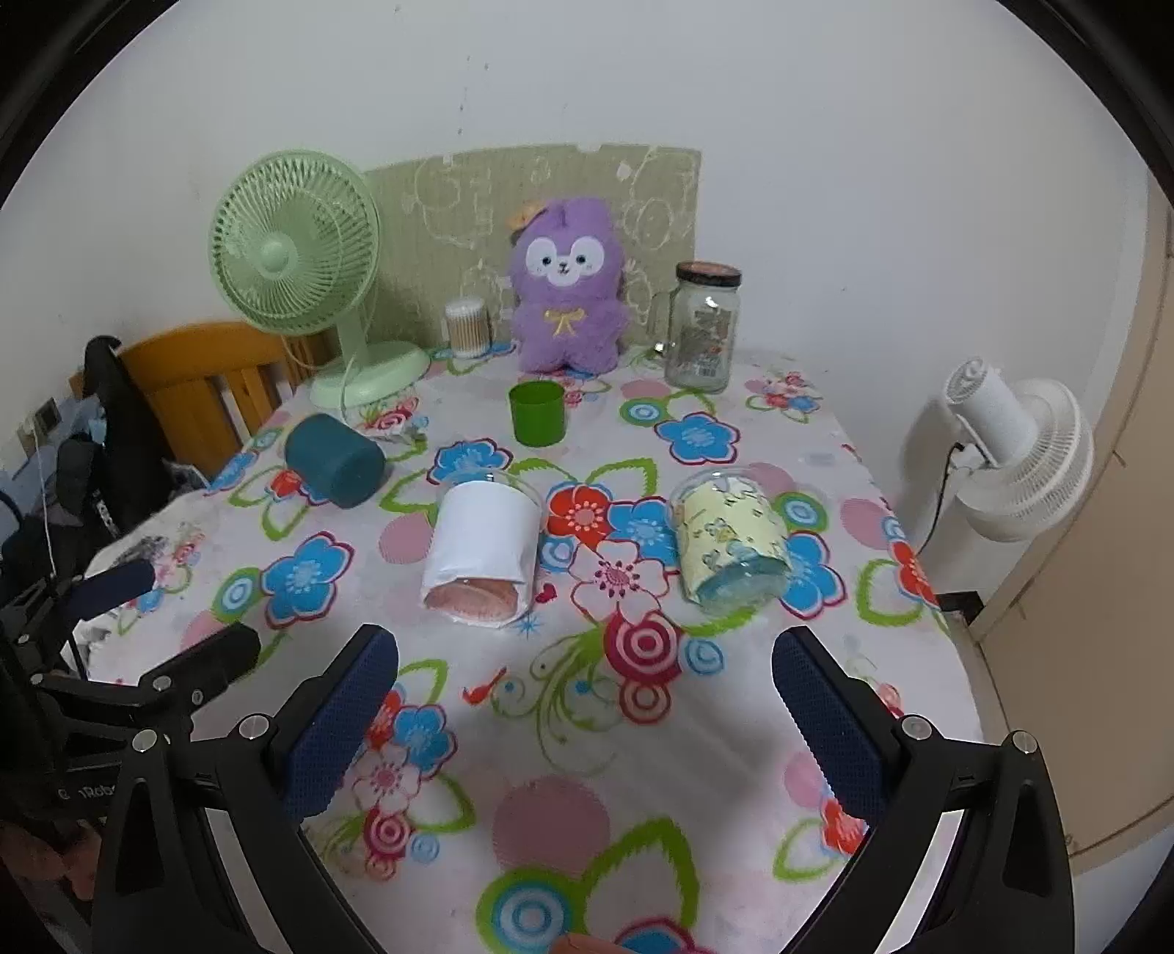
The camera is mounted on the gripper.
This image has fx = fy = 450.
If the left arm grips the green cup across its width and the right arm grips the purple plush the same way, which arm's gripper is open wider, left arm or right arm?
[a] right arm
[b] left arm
[a]
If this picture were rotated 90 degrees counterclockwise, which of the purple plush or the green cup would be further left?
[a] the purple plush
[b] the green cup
[a]
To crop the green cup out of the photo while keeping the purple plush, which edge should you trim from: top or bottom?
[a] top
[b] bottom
[b]
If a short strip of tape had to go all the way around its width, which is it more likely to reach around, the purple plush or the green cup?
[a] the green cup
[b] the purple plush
[a]
